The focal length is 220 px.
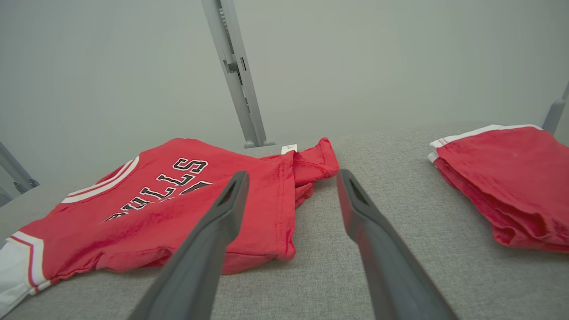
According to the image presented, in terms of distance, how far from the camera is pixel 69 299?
0.20m

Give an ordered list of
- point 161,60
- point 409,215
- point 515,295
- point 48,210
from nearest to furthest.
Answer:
point 515,295 → point 409,215 → point 48,210 → point 161,60

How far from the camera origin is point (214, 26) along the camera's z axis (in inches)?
22.82

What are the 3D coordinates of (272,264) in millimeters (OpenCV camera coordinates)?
(-11, 96, 200)

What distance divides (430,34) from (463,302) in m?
0.62

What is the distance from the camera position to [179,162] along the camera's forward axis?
0.37 m

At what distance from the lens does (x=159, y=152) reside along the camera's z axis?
0.40 m

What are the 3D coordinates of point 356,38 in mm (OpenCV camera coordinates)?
(185, -311, 559)

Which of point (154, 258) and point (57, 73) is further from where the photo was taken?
point (57, 73)

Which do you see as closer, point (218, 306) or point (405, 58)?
point (218, 306)

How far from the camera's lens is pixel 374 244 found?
71 millimetres

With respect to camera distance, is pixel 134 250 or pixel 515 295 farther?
pixel 134 250

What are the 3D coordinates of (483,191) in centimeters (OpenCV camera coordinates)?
(17.8, 2.9, 19.1)

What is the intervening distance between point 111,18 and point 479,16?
953mm

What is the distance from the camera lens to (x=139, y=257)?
19.2 centimetres

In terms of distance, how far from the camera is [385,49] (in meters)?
0.57

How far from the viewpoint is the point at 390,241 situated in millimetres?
70

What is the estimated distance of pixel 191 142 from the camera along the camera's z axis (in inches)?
15.71

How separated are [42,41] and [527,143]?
1112mm

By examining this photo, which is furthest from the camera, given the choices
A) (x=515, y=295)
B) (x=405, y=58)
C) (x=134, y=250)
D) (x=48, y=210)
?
(x=405, y=58)

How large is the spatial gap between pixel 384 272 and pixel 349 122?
65.8 cm

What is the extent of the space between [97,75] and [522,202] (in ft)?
3.16

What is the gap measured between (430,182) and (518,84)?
0.63 meters
